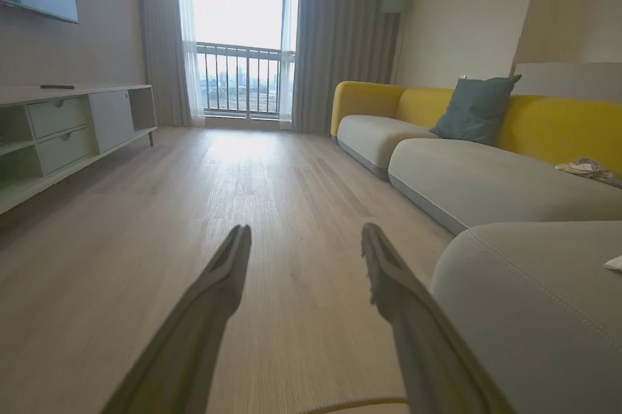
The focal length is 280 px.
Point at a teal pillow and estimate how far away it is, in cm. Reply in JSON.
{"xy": [470, 122], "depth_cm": 176.6}
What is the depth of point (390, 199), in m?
1.708
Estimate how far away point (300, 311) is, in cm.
82.1
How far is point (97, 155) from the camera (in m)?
1.491
